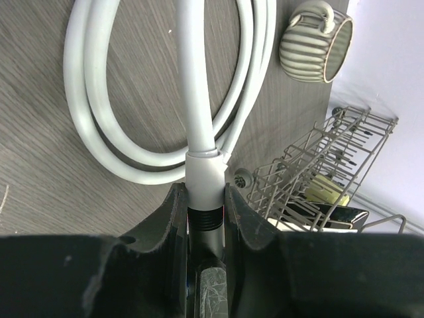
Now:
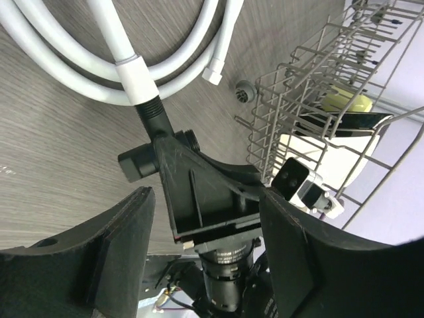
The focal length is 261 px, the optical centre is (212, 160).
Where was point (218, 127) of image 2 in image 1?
hidden
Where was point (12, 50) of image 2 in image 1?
[69, 131]
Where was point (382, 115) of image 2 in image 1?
[359, 211]
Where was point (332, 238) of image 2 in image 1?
on the gripper
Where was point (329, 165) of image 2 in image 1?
hidden
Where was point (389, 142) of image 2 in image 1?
hidden
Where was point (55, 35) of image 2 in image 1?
[110, 125]
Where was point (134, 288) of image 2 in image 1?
on the gripper
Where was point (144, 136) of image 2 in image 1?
[149, 210]
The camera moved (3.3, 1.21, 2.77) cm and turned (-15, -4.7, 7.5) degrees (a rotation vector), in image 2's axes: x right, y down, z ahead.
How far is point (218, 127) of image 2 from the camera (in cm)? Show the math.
In image 1: hidden, so can't triangulate
Estimated depth ≈ 43.7 cm
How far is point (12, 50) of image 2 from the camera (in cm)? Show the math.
In image 1: (69, 131)
Lens distortion: small
With the camera's turn undone = (69, 131) rotated by (15, 4.7, -7.5) degrees = (82, 80)
Disparity in x = 82 − 12 = 70 px
Pixels from centre = 82 − 212 = -130 px
Depth = (focal length × move right − pixels from centre × move ahead) ÷ disparity = (261 × 3.3 − (-130) × 2.77) ÷ 70 = (861.3 − (-360.1)) ÷ 70 = 1221.4 ÷ 70 = 17.4 cm
